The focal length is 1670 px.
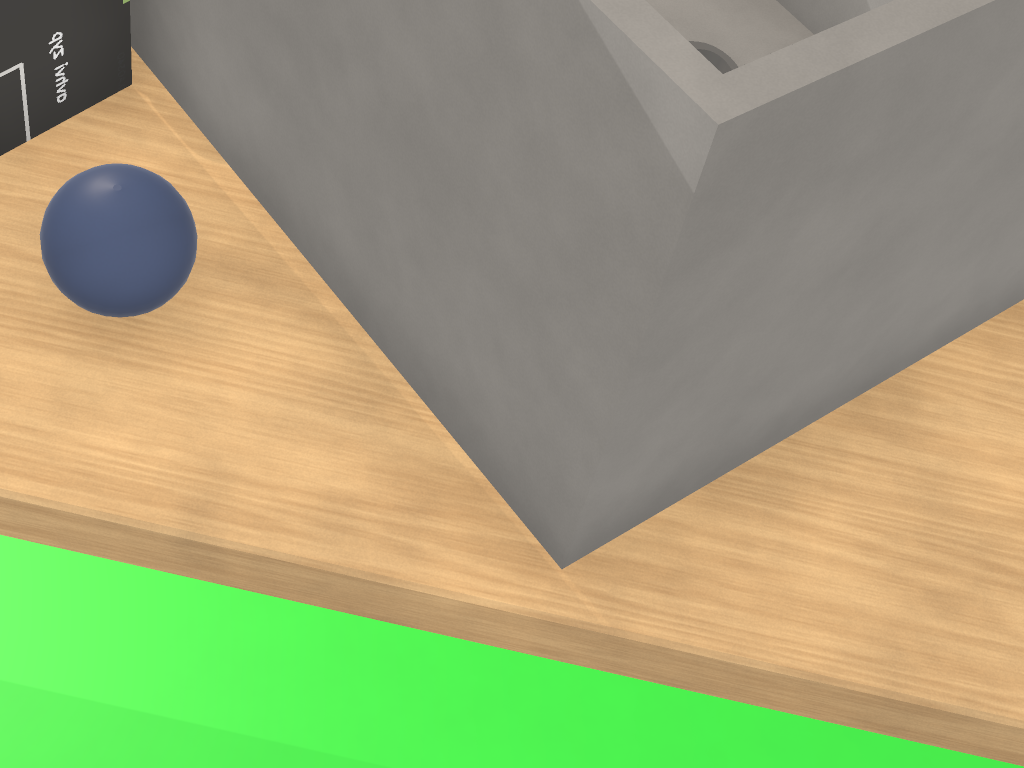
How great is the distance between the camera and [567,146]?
484 mm

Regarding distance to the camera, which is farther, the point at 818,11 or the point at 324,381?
the point at 818,11

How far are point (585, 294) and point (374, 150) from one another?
0.375 ft

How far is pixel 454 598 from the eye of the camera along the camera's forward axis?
585 millimetres

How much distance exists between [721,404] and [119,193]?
22.6 centimetres

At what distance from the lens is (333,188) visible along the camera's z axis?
2.032 feet

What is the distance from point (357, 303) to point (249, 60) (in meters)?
0.100

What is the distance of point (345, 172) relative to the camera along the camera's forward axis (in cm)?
60.6

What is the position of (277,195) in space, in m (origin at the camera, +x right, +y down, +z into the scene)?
(-0.093, -0.075, 0.663)

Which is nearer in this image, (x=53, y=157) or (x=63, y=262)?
(x=63, y=262)

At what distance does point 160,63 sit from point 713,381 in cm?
29.4

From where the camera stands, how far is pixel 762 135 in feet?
1.459

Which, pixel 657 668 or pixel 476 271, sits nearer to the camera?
pixel 476 271

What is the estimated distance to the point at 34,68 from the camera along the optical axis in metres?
0.654

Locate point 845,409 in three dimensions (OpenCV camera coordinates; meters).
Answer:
(0.132, 0.010, 0.663)

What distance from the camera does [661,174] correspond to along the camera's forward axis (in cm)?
45.3

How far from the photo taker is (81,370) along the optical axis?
616mm

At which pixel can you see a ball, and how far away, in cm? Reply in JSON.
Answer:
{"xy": [118, 240], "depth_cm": 59.2}
